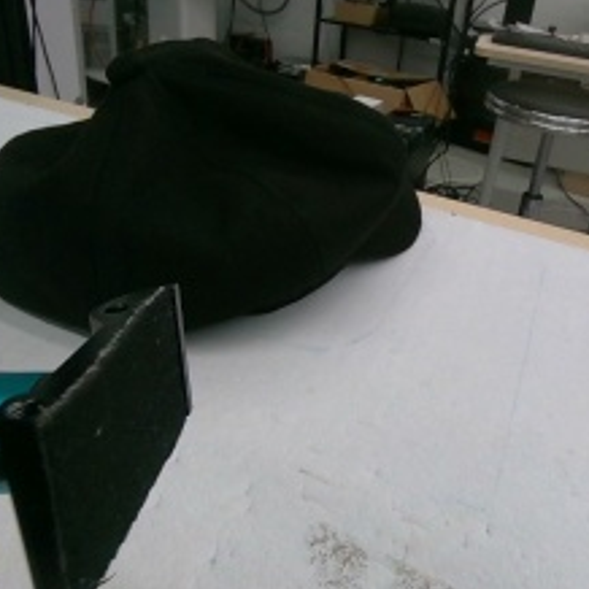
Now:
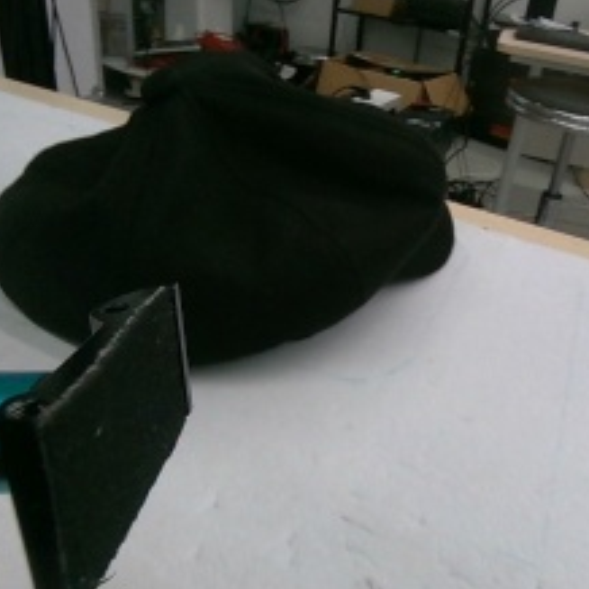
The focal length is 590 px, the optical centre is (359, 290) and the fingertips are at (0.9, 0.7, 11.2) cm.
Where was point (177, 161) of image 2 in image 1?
[140, 137]
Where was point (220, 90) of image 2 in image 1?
[184, 72]
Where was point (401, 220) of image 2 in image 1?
[362, 194]
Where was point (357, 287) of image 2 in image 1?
[319, 259]
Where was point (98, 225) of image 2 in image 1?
[62, 198]
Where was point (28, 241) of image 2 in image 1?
out of view
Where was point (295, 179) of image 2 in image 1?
[258, 156]
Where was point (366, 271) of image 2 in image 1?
[326, 243]
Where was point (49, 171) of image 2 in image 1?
[17, 155]
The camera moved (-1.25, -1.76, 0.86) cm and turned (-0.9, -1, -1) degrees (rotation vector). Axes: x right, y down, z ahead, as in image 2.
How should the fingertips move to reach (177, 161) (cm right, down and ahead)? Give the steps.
Match in image 1: (140, 137)
Lens distortion: small
Corrected for the turn = (140, 137) rotated by (0.9, 1, 1) degrees = (154, 124)
Parallax in y = 124 - 161 = -37 px
Pixels from centre = 124 - 290 = -166 px
Depth = (focal length * move down - pixels from centre * move ahead) / parallax = (590 * (-1.76) - (-166) * 0.86) / (-37) = (-1038.4 - (-142.76)) / (-37) = -895.64 / (-37) = 24.2 cm
Right of the camera = (x - centre x) * depth / focal length = (177 - 359) * 24.2 / 590 = -7.5 cm
Down from the camera = (y - centre y) * depth / focal length = (161 - 290) * 24.2 / 590 = -5.3 cm
Offset = (right, down, depth) - fingertips = (-7.5, -5.3, 24.2) - (0.9, 0.7, 11.2) = (-8.4, -6.0, 13.0) cm
Between the fingers? no
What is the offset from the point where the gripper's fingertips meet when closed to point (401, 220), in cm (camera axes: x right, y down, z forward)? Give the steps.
Match in image 1: (362, 194)
Lens distortion: small
Corrected for the turn = (362, 194) rotated by (0.9, 1, 1) degrees = (374, 185)
Parallax in y = 185 - 220 = -35 px
Pixels from centre = 185 - 290 = -105 px
Depth = (focal length * move down - pixels from centre * move ahead) / parallax = (590 * (-1.76) - (-105) * 0.86) / (-35) = (-1038.4 - (-90.3)) / (-35) = -948.1 / (-35) = 27.1 cm
Right of the camera = (x - centre x) * depth / focal length = (401 - 359) * 27.1 / 590 = 1.9 cm
Down from the camera = (y - centre y) * depth / focal length = (220 - 290) * 27.1 / 590 = -3.2 cm
Offset = (right, down, depth) - fingertips = (1.9, -3.2, 27.1) - (0.9, 0.7, 11.2) = (1.0, -3.9, 15.9) cm
Between the fingers? no
